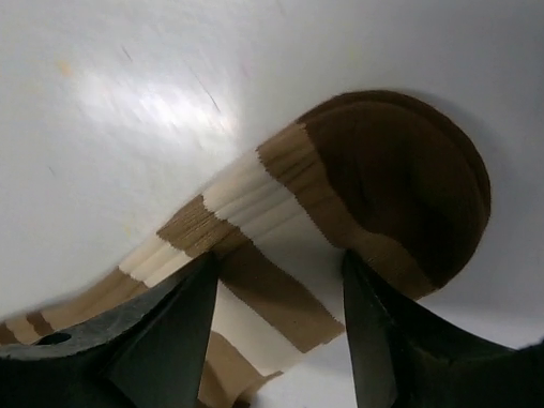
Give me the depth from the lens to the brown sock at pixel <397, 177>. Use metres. Close to 0.120 m.
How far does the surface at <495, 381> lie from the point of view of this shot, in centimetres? About 4.0 cm.
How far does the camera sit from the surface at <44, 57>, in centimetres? 13.2 cm, roughly.
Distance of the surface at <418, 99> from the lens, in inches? It's about 4.7 in away.
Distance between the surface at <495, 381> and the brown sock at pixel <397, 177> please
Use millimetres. 85 mm or so.
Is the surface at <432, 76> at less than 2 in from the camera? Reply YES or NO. NO
